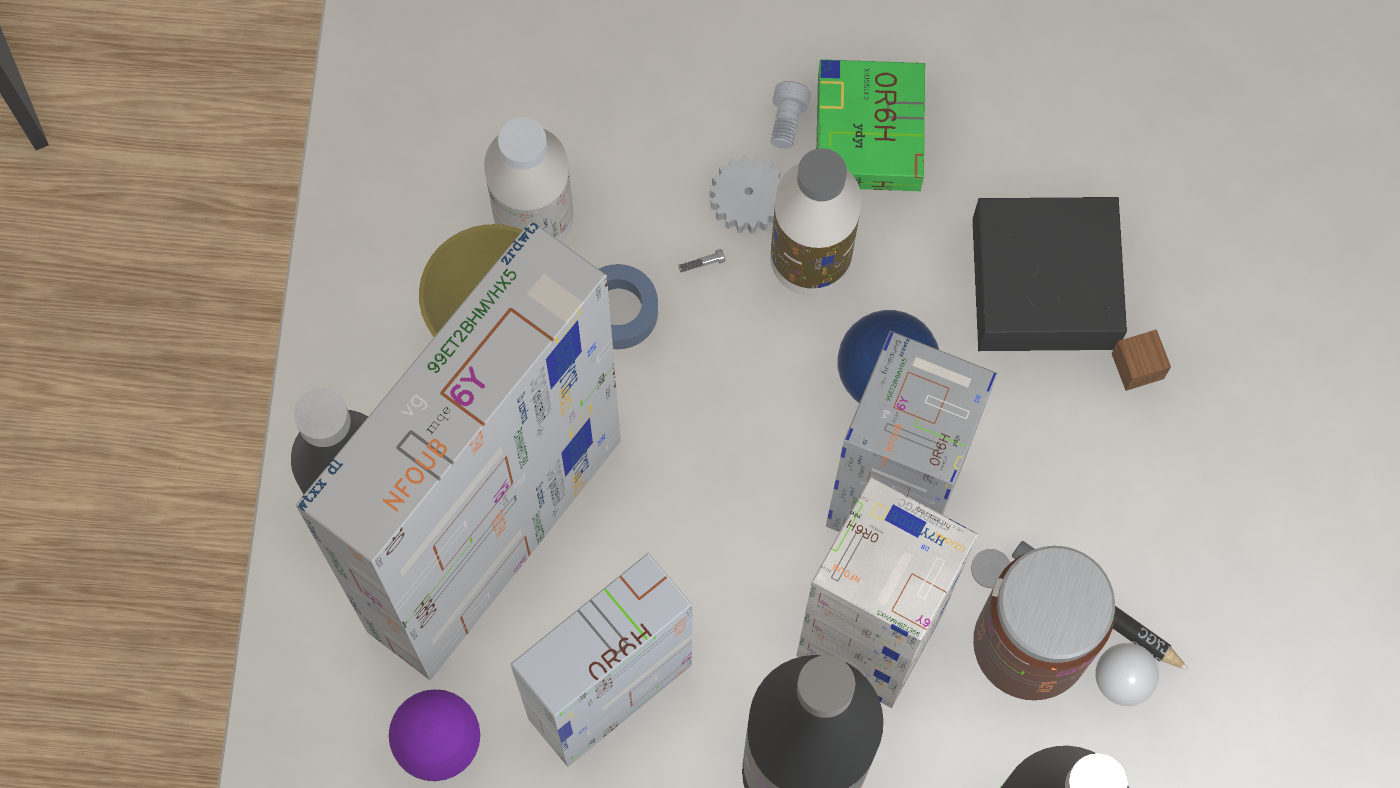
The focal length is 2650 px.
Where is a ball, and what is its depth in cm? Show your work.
Position in the image: (1127, 674)
Endpoints: (1095, 674), (1158, 674)
Size in the image = 1158 − 1095 = 63 px
Physical size ≈ 3.9 cm
Distance from the camera = focal length × physical size ÷ size in the image = 2650 × 3.9 ÷ 63 = 164.0 cm
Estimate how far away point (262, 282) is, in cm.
260.6
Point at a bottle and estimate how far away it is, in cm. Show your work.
Position in the image: (815, 223)
Endpoints: (774, 216), (856, 227)
Size in the image = √((856 − 774)² + (227 − 216)²) = 83 px
Physical size ≈ 5.2 cm
Distance from the camera = focal length × physical size ÷ size in the image = 2650 × 5.2 ÷ 83 = 166.0 cm
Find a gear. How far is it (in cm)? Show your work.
Position in the image: (736, 190)
Endpoints: (737, 230), (749, 160)
Size in the image = √((749 − 737)² + (230 − 160)²) = 71 px
Physical size ≈ 4.9 cm
Distance from the camera = focal length × physical size ÷ size in the image = 2650 × 4.9 ÷ 71 = 182.9 cm
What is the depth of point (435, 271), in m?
1.672
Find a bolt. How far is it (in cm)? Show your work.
Position in the image: (788, 111)
Endpoints: (781, 147), (794, 82)
Size in the image = √((794 − 781)² + (147 − 82)²) = 66 px
Physical size ≈ 4.5 cm
Distance from the camera = focal length × physical size ÷ size in the image = 2650 × 4.5 ÷ 66 = 180.7 cm
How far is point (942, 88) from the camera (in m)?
1.809
